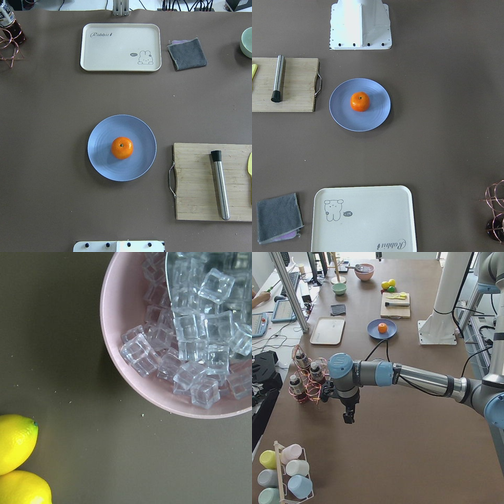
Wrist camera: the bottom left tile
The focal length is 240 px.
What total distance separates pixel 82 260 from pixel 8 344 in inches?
5.81

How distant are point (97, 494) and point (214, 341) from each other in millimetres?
258

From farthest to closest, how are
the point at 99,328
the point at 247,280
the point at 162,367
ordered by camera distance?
the point at 99,328 > the point at 162,367 > the point at 247,280

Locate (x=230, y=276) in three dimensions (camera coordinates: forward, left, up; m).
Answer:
(0.220, -0.098, 0.095)

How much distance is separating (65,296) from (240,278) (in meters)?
0.213

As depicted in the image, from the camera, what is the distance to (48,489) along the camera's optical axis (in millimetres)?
319

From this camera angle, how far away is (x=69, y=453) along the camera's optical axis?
0.339m

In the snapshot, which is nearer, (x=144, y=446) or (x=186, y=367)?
(x=186, y=367)

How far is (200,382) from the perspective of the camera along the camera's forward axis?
242mm

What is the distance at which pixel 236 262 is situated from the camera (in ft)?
0.718

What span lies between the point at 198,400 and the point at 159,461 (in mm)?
129

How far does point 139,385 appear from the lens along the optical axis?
0.241 meters

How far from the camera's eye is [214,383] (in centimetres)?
24.1

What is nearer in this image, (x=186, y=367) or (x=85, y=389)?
(x=186, y=367)

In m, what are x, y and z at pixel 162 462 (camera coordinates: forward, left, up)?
(0.331, -0.049, -0.117)

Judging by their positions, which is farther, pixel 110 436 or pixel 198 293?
pixel 110 436

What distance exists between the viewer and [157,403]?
0.230 metres

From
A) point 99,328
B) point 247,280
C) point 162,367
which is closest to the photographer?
point 247,280

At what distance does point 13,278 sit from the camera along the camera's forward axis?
32.7cm

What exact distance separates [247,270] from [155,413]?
0.198 metres

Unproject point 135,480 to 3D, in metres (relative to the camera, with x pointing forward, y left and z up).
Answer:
(0.336, -0.013, -0.142)

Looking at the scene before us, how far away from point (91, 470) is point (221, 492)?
0.602 feet

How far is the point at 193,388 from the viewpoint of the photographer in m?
0.246
